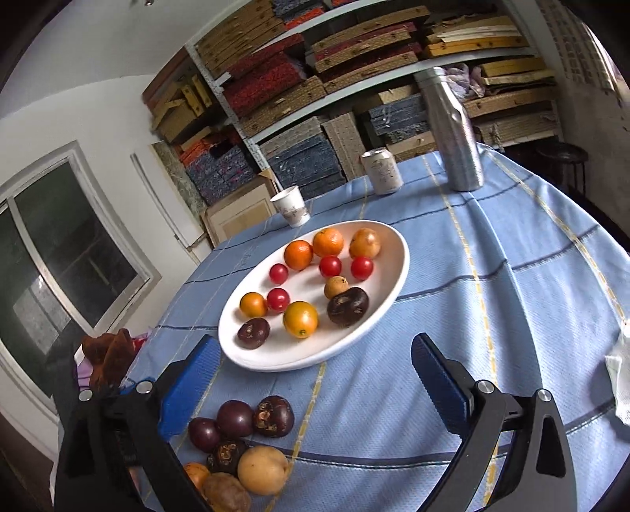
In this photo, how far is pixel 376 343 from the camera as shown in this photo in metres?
0.212

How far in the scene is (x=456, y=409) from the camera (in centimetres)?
6.3

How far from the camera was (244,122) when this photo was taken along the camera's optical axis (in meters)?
1.199

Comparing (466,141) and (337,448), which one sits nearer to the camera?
(337,448)

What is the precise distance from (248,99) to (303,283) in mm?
1208

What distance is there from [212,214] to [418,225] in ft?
5.045

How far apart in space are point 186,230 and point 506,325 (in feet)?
5.809

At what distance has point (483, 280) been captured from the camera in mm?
196

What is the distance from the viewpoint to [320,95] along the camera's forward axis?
103.9cm

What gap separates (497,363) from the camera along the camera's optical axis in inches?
5.21

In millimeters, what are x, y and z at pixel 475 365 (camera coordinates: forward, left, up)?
(142, -118, -72)

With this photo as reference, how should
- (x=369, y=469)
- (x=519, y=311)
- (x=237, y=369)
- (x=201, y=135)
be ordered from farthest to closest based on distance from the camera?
(x=201, y=135)
(x=237, y=369)
(x=519, y=311)
(x=369, y=469)

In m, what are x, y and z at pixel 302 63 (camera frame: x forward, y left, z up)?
(1.032, 0.079, 1.192)

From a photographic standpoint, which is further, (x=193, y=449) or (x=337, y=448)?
(x=193, y=449)

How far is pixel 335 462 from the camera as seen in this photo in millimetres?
137

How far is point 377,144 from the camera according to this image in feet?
4.045

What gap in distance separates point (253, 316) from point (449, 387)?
0.875 feet
